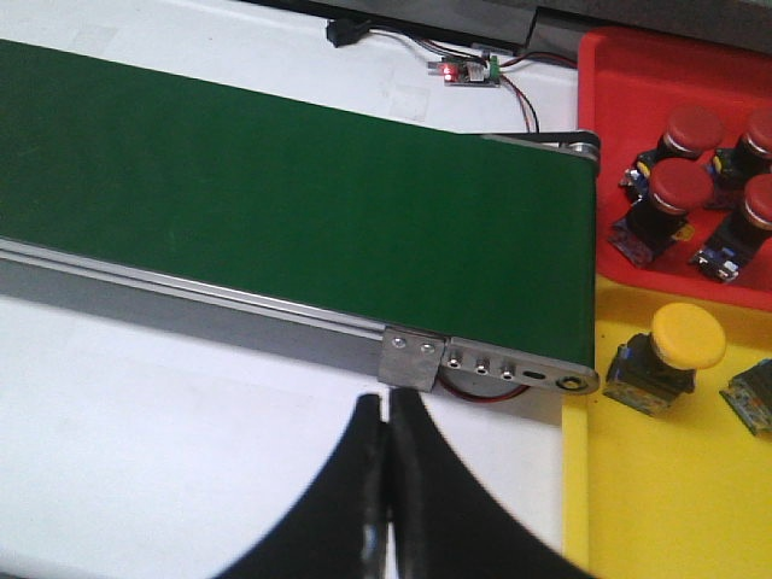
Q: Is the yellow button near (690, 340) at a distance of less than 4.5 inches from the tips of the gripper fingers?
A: No
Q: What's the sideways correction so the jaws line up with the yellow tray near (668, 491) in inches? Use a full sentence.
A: The sideways correction needed to align the end effector with the yellow tray is 6.2 inches right.
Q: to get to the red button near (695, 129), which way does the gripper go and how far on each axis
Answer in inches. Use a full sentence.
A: Getting the fingertips onto the red button near (695, 129) requires moving 7.8 inches right, 0.9 inches up and 11.9 inches forward.
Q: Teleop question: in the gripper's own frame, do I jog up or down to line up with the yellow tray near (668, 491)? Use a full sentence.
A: For pointing at the yellow tray near (668, 491), the required vertical shift in the gripper's frame is down.
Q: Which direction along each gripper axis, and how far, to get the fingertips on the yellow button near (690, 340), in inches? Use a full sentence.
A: The hand-frame displacement from the fingertips to the yellow button near (690, 340) is 6.1 inches right, 2.7 inches down and 7.1 inches forward.
